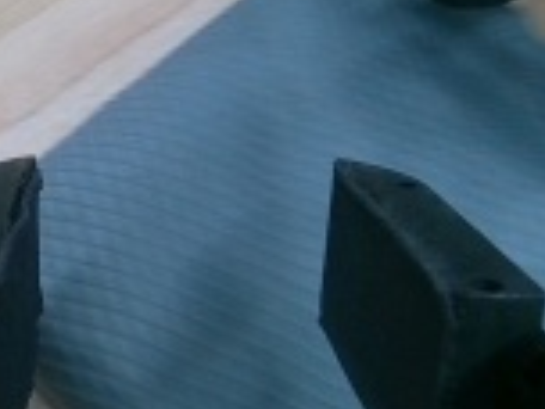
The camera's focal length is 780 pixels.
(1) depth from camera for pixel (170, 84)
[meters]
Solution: approx. 0.148m
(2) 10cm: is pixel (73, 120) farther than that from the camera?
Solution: yes
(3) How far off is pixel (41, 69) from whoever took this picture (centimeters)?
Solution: approx. 15.1cm
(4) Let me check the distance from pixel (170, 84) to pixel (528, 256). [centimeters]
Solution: approx. 7.1cm
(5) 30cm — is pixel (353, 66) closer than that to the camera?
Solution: yes
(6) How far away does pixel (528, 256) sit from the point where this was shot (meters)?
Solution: approx. 0.151m
